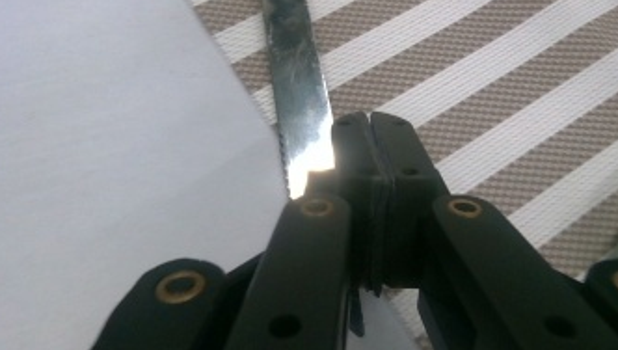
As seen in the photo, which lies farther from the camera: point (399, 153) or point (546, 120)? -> Point (546, 120)
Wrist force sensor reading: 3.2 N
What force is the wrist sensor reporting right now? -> 3.2 N
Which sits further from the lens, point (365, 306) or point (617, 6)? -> Point (617, 6)
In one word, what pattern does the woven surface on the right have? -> Striped
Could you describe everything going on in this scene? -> A black gripper with brass-colored rings at its joints reaches in from the bottom, beside a shiny metal blade. Under it are a plain white sheet-like surface on the left and a woven material with grayish-brown and white diagonal stripes on the right.
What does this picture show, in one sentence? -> It shows a black robotic gripper next to a shiny metal blade, over a plain white surface and a striped woven material.
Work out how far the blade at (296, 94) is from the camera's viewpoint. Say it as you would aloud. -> Eleven centimetres
